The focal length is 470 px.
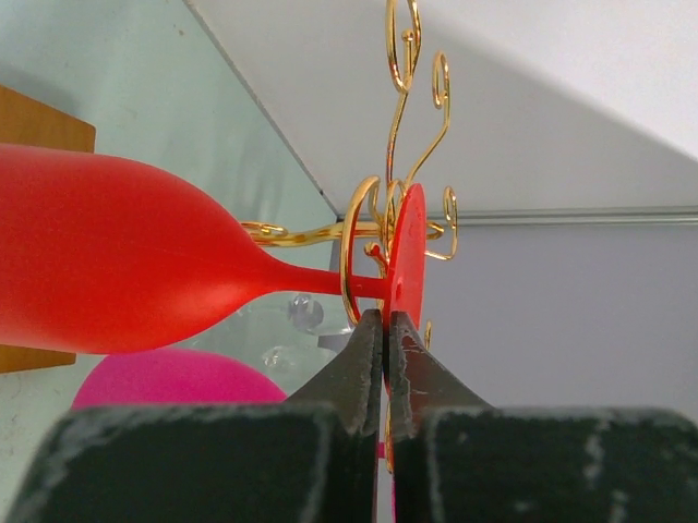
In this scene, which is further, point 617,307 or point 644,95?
point 617,307

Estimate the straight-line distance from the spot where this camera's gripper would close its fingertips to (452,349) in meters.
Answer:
0.852

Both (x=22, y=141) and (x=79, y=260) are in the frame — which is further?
(x=22, y=141)

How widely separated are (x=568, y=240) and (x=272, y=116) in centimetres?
65.0

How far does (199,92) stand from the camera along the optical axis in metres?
0.619

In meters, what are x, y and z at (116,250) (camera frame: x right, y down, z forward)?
(-0.055, -0.003, 0.117)

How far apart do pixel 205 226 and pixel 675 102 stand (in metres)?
0.759

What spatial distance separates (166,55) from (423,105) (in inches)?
14.50

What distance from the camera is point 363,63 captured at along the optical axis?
0.669 meters

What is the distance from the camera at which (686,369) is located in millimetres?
802

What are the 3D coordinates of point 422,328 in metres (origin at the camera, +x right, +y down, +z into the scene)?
(0.159, 0.143, 0.990)

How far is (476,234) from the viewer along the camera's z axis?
103.6cm

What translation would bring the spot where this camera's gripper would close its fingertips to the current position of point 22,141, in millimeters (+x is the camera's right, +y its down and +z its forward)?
(-262, -111, 235)

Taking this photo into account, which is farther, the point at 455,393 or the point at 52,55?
the point at 52,55

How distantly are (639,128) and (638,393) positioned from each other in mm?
479

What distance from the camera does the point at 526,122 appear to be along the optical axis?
733 mm

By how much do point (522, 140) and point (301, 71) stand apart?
1.245 ft

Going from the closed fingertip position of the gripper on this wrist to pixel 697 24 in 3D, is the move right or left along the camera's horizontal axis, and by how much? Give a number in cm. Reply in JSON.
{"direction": "right", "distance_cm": 40.6}

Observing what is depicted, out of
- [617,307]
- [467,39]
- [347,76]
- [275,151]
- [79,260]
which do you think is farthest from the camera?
[617,307]

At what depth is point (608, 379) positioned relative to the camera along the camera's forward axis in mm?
840

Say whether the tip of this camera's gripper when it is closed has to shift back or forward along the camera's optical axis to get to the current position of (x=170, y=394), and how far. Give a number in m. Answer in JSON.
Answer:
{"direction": "forward", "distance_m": 0.090}

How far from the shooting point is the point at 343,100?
75.1 cm

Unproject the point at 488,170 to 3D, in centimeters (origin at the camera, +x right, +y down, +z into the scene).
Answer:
(26.5, -17.3, 87.0)

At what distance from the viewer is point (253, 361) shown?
741mm

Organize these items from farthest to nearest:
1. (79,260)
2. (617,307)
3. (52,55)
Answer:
(617,307) > (52,55) > (79,260)

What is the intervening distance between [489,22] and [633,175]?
0.448 m

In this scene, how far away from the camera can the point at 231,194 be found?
27.09 inches
